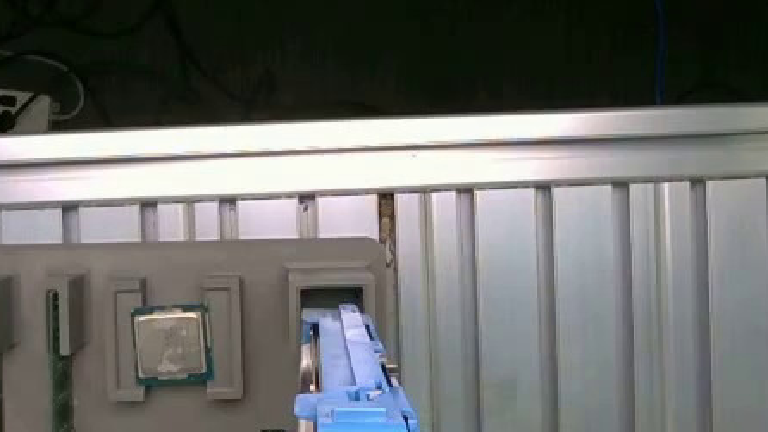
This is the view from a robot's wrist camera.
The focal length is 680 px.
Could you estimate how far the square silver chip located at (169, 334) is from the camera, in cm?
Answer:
I'd say 32.4 centimetres.
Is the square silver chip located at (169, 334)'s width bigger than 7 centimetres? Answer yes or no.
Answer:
No
